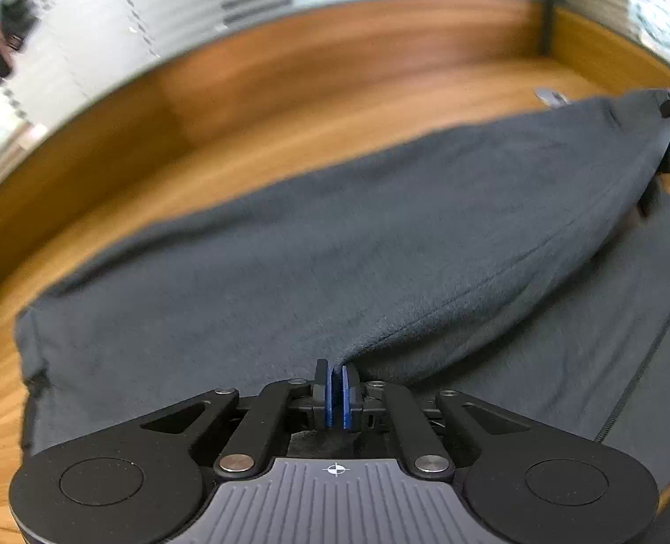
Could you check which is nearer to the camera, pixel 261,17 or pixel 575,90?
pixel 261,17

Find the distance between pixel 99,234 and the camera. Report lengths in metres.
0.347 m

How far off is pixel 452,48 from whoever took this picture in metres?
0.398 m

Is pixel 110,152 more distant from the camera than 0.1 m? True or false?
true

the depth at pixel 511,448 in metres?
0.059 m

